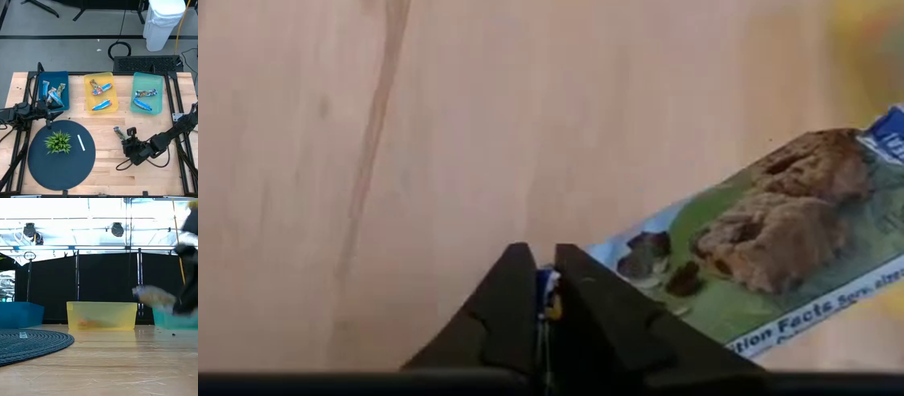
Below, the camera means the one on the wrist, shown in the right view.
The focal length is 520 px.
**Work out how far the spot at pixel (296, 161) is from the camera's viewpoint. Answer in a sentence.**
Along the camera's viewing axis, the spot at pixel (296, 161) is 4.3 inches out.

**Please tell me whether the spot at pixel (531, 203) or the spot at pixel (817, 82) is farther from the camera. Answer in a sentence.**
Comparing the spot at pixel (531, 203) with the spot at pixel (817, 82), the object at greater depth is the spot at pixel (817, 82).

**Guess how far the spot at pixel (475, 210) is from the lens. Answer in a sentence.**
The estimated depth of the spot at pixel (475, 210) from the camera is 5.3 inches.

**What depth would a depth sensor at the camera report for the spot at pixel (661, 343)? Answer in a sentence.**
The camera is separated from the spot at pixel (661, 343) by 2.6 inches.

